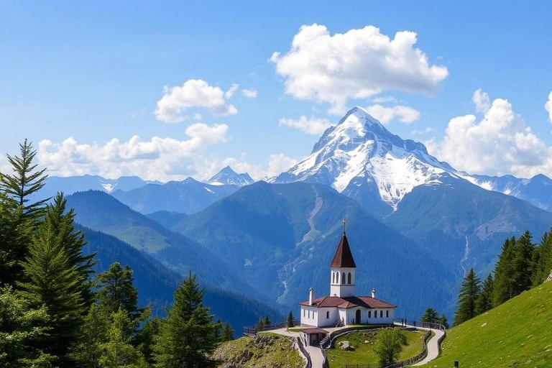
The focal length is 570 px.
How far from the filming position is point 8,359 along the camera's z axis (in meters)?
28.2

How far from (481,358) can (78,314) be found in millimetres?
32006

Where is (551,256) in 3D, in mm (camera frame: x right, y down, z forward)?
(38496, 10088, 79625)

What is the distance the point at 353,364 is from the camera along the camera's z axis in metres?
71.2

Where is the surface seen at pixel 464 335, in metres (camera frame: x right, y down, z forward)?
(22.94, 18.39, 69.31)

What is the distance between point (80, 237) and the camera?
51781 mm

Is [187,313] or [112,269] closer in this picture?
[187,313]

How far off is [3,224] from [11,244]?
1591 mm

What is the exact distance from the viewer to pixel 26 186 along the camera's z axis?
169 feet

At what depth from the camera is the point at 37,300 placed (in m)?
34.0

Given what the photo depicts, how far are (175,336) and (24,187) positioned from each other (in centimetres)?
1920

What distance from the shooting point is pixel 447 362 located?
52.2 meters

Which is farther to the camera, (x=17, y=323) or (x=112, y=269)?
(x=112, y=269)

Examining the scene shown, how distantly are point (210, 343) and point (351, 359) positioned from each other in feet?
100

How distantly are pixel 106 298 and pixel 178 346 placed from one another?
1933 centimetres

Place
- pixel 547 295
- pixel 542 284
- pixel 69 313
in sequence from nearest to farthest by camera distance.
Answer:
pixel 69 313 < pixel 547 295 < pixel 542 284

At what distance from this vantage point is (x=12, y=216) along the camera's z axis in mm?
43781

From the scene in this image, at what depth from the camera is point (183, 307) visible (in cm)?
5375

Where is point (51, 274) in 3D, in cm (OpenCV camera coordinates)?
(-1383, 560, 3509)

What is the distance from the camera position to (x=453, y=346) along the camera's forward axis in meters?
63.8

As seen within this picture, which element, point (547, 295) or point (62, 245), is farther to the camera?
point (547, 295)

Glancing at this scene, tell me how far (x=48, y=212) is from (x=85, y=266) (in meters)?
5.62

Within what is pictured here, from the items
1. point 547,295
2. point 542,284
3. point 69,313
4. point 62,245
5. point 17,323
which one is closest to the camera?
point 17,323
